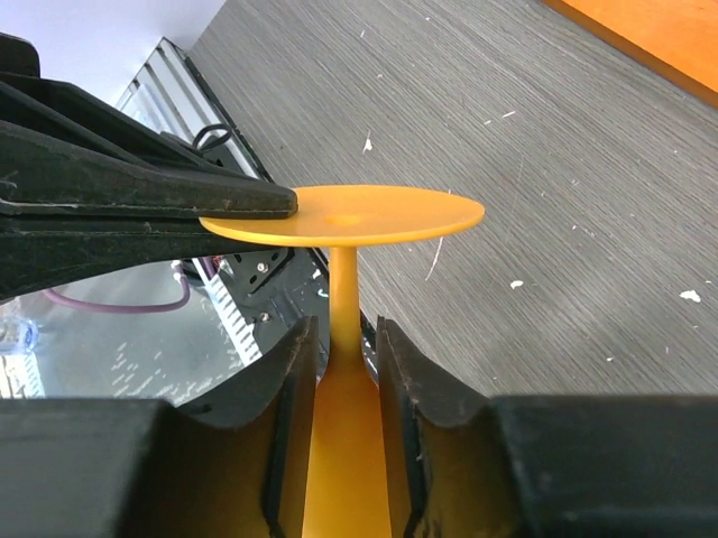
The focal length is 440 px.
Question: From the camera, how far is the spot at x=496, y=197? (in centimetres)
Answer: 35

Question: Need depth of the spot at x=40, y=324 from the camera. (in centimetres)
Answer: 67

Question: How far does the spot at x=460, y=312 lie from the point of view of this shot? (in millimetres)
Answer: 350

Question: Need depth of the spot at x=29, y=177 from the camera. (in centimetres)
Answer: 8

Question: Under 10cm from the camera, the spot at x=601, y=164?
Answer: nope

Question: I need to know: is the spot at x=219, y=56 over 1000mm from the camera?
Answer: nope

